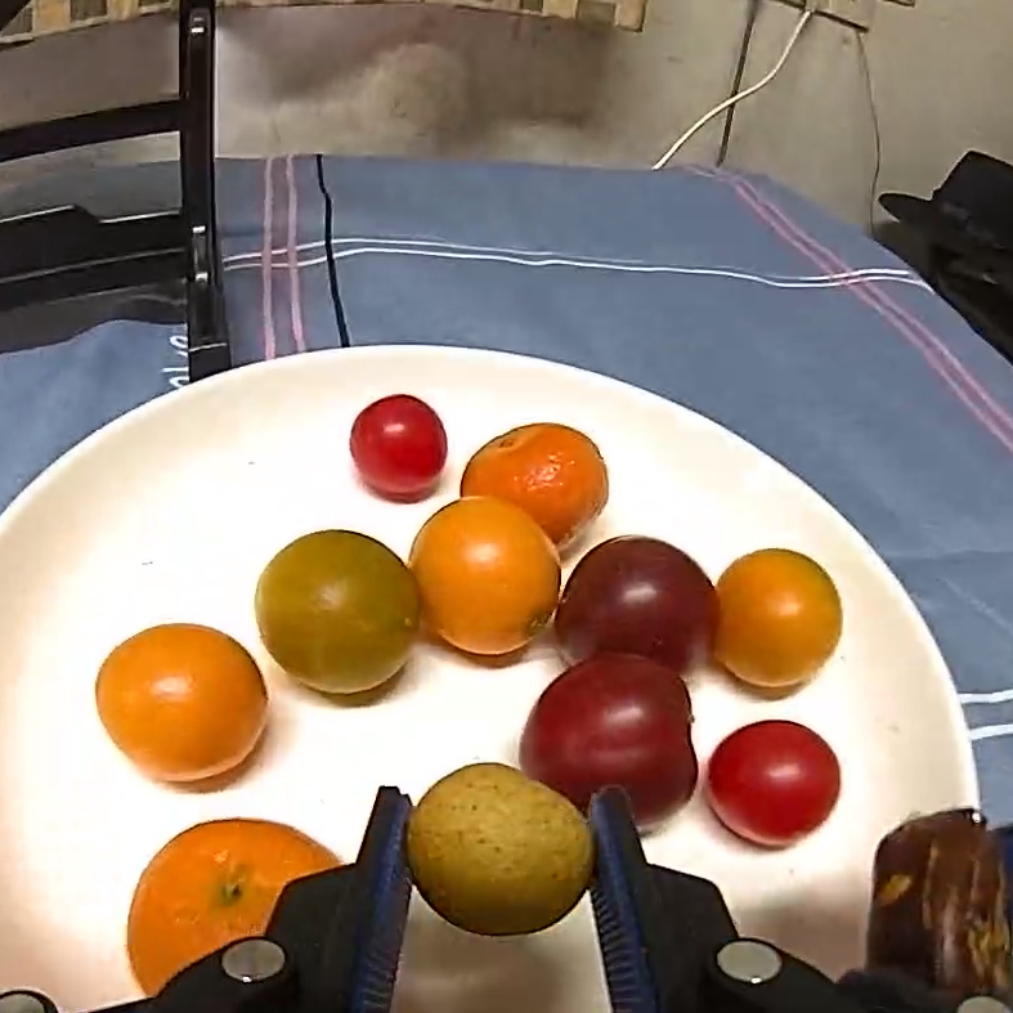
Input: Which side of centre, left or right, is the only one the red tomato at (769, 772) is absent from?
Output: Left
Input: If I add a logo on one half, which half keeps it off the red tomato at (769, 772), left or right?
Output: Left
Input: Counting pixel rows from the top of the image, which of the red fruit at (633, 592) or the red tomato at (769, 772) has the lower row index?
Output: The red fruit
